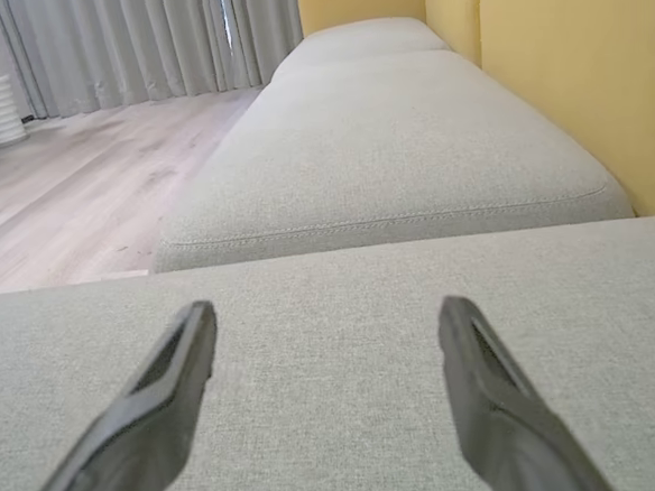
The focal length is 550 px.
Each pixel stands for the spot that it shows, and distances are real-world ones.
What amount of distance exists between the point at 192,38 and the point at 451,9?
2.243m

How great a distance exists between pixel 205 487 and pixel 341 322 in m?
0.133

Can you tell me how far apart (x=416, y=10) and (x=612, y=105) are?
2.086m

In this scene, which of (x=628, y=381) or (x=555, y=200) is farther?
(x=555, y=200)

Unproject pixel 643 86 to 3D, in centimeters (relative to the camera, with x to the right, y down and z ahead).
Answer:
(34.1, -17.1, 60.7)

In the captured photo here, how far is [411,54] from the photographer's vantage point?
1432 millimetres

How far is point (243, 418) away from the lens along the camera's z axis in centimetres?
26.8

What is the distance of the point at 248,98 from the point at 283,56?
0.496 m

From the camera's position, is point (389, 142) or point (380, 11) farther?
point (380, 11)

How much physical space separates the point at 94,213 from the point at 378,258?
158.7 cm

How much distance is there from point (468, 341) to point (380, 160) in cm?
59.3

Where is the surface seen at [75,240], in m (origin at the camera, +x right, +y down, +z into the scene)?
(-0.740, -0.014, 1.613)

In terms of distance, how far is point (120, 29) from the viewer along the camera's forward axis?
11.628 ft

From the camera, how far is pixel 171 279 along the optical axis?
0.455m

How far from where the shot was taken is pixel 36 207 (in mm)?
1940

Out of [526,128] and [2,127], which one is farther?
[2,127]

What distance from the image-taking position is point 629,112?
0.639 m

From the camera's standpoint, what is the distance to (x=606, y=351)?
0.283 metres

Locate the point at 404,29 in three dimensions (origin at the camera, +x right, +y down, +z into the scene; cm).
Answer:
(27.6, -77.6, 203.2)

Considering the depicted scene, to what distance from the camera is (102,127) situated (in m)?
3.148

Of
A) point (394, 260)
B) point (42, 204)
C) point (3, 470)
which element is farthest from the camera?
point (42, 204)

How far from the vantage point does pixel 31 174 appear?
241.4 cm

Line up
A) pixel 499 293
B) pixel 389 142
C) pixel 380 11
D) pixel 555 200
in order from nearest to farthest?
pixel 499 293 < pixel 555 200 < pixel 389 142 < pixel 380 11
